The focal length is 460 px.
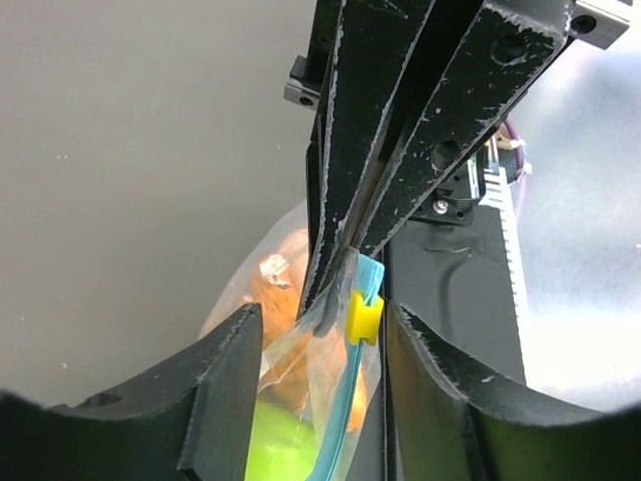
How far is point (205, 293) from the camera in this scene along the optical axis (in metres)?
0.35

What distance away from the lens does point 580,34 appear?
0.12m

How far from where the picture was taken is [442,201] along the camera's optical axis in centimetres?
42.2

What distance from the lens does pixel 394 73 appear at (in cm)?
12.0

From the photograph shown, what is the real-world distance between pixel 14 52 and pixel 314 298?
15.91 inches

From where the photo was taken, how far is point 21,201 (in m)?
0.34

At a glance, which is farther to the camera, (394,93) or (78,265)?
(78,265)

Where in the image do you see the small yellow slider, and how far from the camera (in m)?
[364, 316], 0.139 m

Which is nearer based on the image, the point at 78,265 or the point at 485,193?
the point at 78,265

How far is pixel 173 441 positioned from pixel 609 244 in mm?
506

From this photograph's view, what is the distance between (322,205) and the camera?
0.15 m

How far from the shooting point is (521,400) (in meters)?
0.07

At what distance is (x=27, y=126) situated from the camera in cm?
37.5

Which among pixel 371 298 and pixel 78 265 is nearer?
pixel 371 298

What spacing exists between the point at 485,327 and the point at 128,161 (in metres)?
0.33

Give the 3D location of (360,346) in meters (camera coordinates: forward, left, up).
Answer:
(0.141, -0.012, -0.033)

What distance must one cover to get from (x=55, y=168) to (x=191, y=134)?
0.11 meters

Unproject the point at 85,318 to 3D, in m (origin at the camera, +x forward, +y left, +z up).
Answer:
(0.319, 0.165, -0.055)
